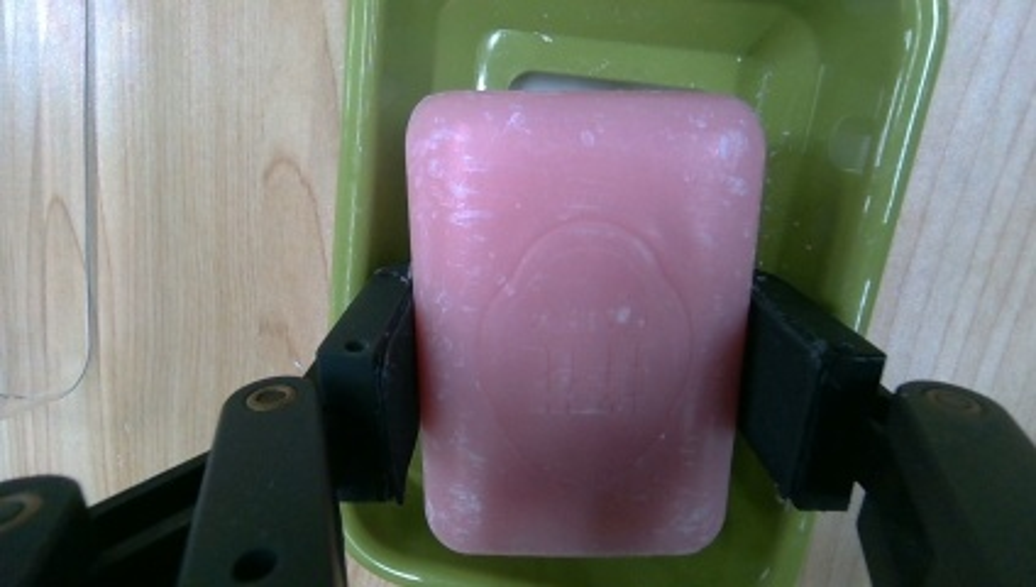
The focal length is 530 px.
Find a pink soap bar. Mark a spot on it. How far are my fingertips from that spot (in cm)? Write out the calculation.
Where the fingertips would meet: at (565, 303), depth: about 11.2 cm
Pink soap bar: at (585, 191), depth: about 6.5 cm
Ahead = object depth - fingertip depth = 6.5 - 11.2 = -4.7 cm
Right of the fingertips: about -0.2 cm
Down from the fingertips: about -1.4 cm
Total distance = sqrt(ahead^2 + right^2 + down^2) = sqrt((-4.7)^2 + (-0.2)^2 + (-1.4)^2) = 4.9 cm
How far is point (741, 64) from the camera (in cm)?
10.9
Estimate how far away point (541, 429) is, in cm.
7.4
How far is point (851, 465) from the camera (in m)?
0.071
